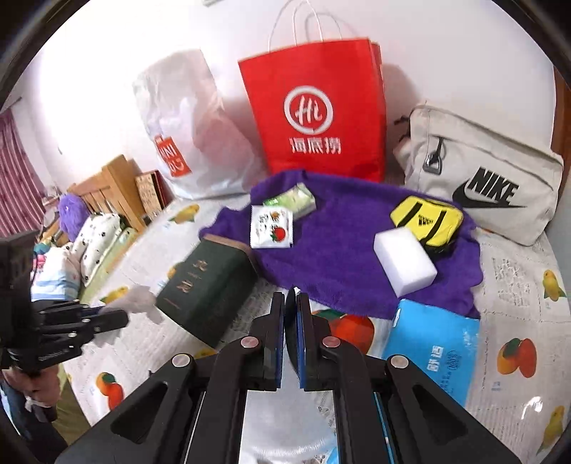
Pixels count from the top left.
camera range to the spot at pixel 139,154: 69 centimetres
the yellow pouch at pixel 427,218 vs the blue tissue pack at pixel 432,350 nearer: the blue tissue pack
sensor-to-white sponge at pixel 405,261 distance: 23 centimetres
farther one between the glove at pixel 137,300 and the purple towel at pixel 343,243: the purple towel
range to the spot at pixel 219,246: 26 centimetres
depth to the spot at pixel 348,332: 22 centimetres
the spot at pixel 102,258 depth: 84 centimetres
camera proximity the spot at pixel 272,289 vs the spot at pixel 107,185: the spot at pixel 272,289
